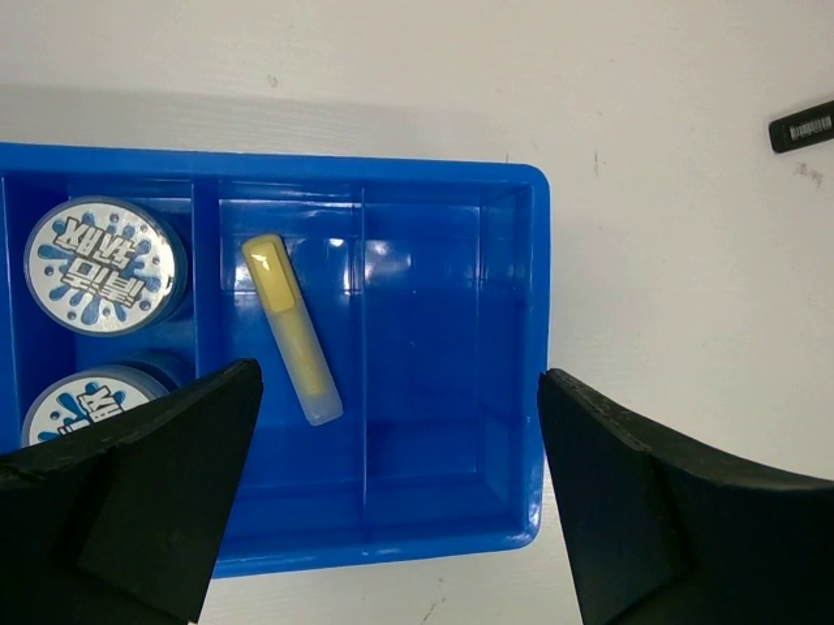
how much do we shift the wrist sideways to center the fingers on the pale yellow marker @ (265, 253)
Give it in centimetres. left: 8.2
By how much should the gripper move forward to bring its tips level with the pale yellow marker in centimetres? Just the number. 13.2
